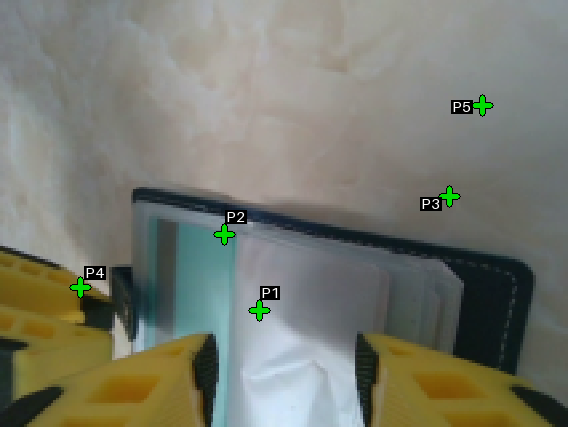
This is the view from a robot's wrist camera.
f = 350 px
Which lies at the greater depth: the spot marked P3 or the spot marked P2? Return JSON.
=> {"value": "spot marked P2"}
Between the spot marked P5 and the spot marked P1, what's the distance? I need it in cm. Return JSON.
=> {"value_cm": 8.8}
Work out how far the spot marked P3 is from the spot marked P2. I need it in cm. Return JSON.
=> {"value_cm": 7.6}
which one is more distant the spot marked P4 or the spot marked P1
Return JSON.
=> {"value": "spot marked P4"}
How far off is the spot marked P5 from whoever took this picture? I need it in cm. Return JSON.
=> {"value_cm": 8.8}
